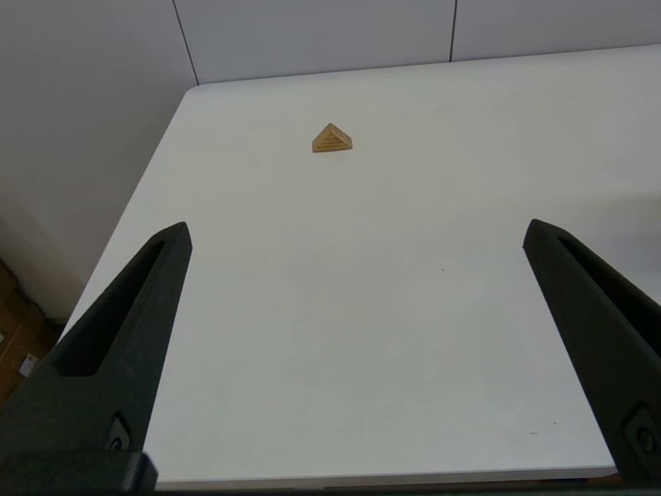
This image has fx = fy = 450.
the spot at pixel [378, 149] depth from viewpoint ... 526 millimeters
the spot at pixel [216, 303] depth from viewpoint ... 378 millimeters
the spot at pixel [376, 428] depth from viewpoint ... 288 millimeters
the spot at pixel [200, 32] depth from viewpoint ... 658 millimeters
the spot at pixel [215, 364] depth from viewpoint ... 334 millimeters
the spot at pixel [30, 425] depth from viewpoint ... 62 millimeters
